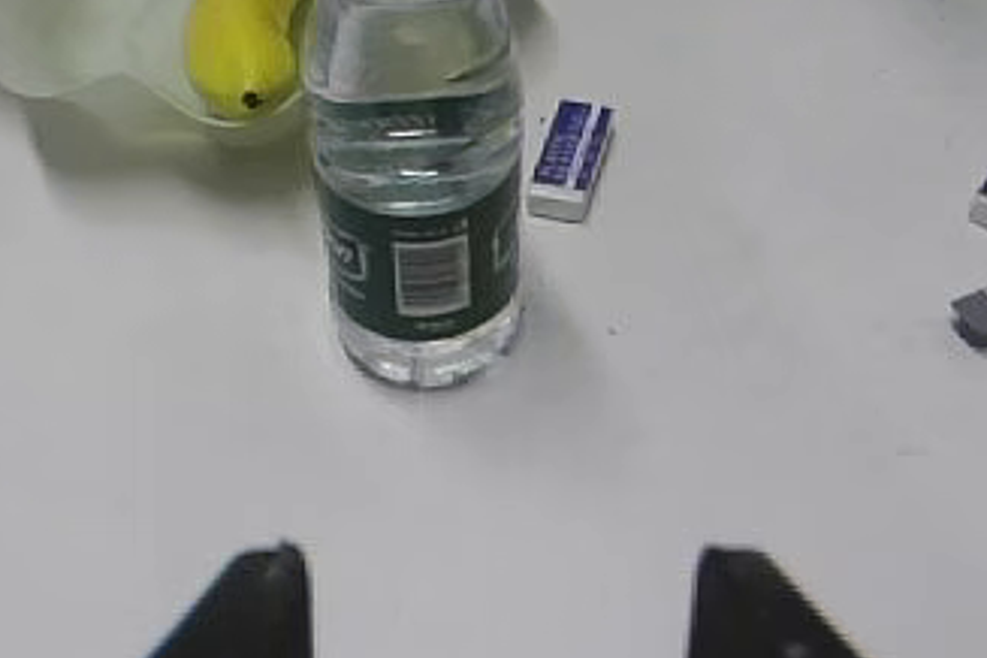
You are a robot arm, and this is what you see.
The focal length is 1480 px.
(1) Relative to my fingertips, how far to the side is the bottle seen at 418,131? In centimeters, please. Use a full sentence.
Solution: The off-center distance of the bottle seen at 418,131 from the gripper centerline is 1.5 centimetres left.
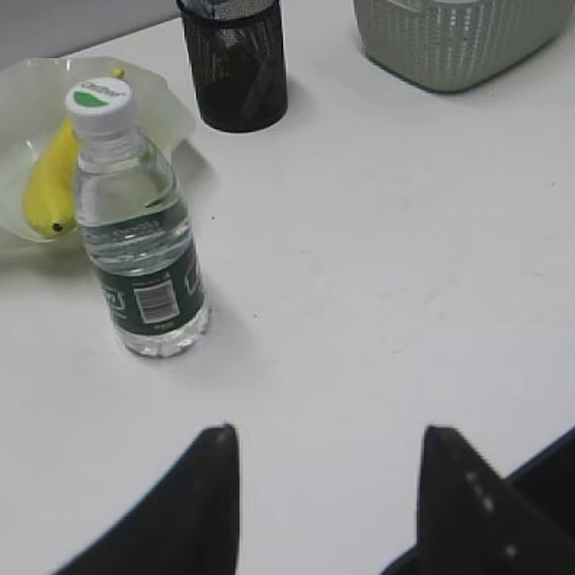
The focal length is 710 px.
(2) Relative to my fingertips, how far to the side is the bottle seen at 138,225? In centimeters, please. Use a full sentence.
Solution: The off-center distance of the bottle seen at 138,225 from the gripper centerline is 9.0 centimetres left.
